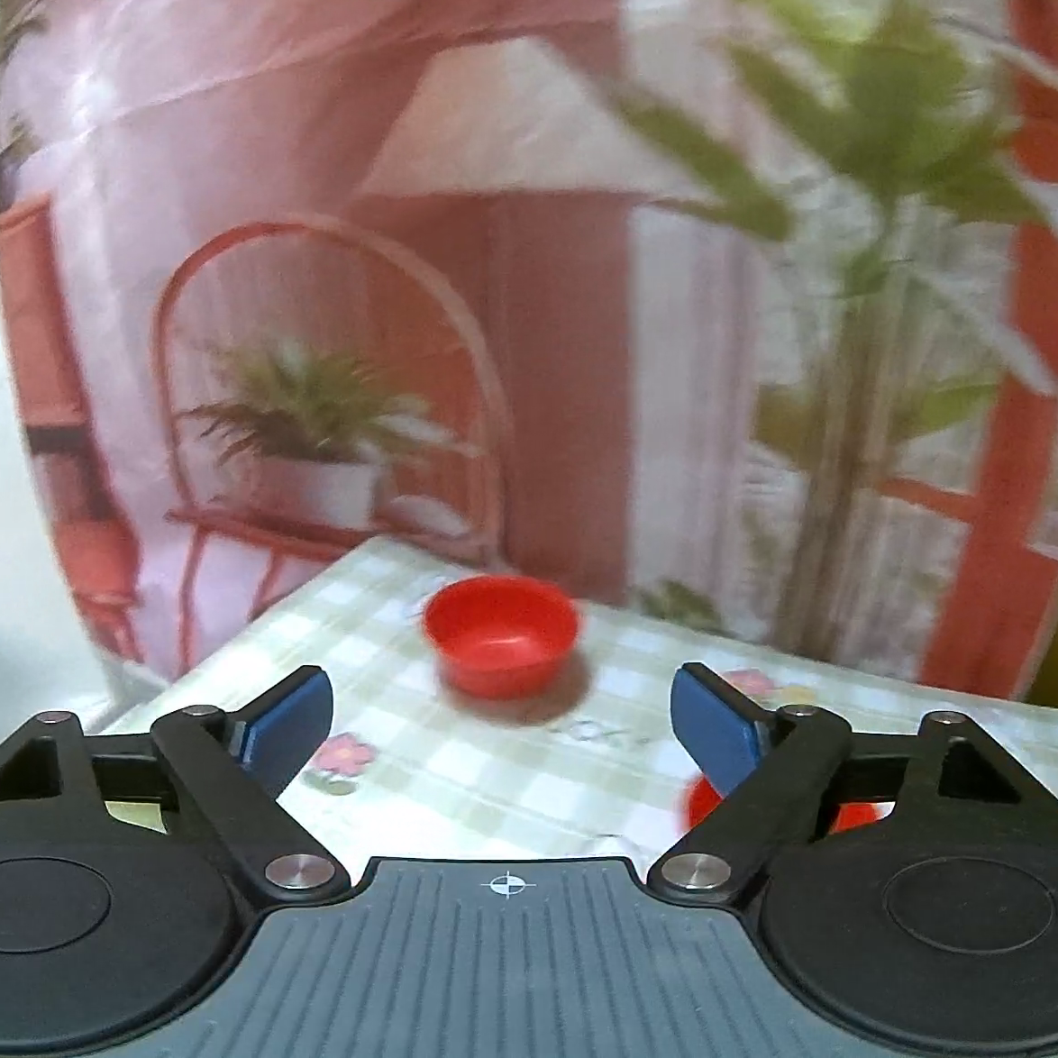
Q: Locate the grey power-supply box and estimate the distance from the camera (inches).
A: not visible
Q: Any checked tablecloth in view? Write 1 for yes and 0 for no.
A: 1
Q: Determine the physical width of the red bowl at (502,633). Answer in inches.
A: 4.3 in
